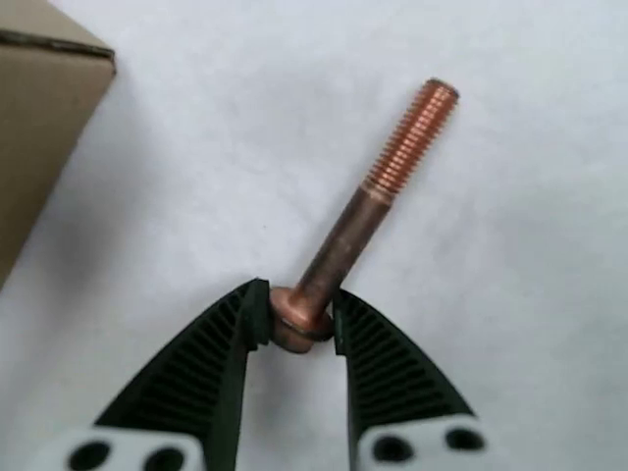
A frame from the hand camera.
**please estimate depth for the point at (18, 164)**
roughly 10.8 cm

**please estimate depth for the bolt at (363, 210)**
roughly 11.8 cm

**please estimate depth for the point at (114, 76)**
roughly 11.9 cm

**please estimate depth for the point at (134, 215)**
roughly 13.0 cm

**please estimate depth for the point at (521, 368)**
roughly 13.1 cm

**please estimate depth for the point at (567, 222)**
roughly 11.8 cm

